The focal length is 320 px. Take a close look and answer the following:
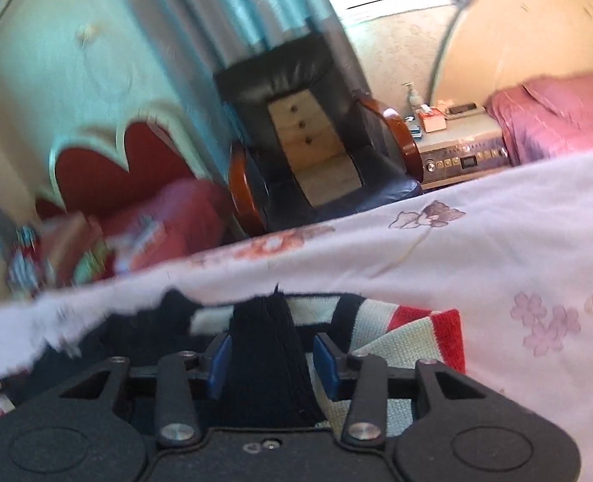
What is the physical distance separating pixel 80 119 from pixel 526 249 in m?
1.98

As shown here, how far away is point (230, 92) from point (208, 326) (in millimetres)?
1059

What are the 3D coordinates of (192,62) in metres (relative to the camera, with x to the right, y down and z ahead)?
(-0.420, -0.767, 1.142)

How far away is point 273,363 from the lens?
14.6 cm

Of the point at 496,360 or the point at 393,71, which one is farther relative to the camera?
the point at 393,71

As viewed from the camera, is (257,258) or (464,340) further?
(257,258)

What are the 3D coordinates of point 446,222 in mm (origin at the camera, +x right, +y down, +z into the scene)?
(105, -15, 204)

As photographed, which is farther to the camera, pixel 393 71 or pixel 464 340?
pixel 393 71

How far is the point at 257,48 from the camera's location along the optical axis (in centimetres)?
112.9

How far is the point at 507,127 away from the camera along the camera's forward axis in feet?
3.20

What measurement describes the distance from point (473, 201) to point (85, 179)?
1972mm

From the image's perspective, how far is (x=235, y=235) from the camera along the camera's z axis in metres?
1.49

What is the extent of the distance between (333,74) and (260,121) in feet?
1.05

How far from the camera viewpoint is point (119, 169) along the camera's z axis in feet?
5.00

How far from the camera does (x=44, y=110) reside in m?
1.37

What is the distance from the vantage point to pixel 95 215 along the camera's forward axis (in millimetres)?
1679

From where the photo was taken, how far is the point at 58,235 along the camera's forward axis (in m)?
1.34

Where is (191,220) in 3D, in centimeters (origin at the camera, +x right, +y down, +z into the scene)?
(-44.2, -9.1, 129.3)

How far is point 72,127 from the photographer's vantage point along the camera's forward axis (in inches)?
56.38

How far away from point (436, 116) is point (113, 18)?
1548mm

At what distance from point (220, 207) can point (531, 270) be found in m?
1.42

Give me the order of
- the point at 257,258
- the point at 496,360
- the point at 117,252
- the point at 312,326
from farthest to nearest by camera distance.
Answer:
the point at 117,252, the point at 257,258, the point at 312,326, the point at 496,360

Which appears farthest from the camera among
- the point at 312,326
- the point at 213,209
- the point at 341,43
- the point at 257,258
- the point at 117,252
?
the point at 213,209
